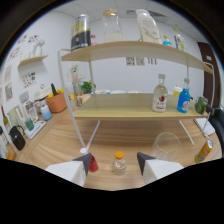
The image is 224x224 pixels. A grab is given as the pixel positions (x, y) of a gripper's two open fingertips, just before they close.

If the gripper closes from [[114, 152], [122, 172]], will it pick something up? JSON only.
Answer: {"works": true}

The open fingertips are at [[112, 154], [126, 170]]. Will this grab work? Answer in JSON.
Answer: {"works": true}

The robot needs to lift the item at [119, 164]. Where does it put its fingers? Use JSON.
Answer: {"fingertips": [[108, 155], [129, 169]]}

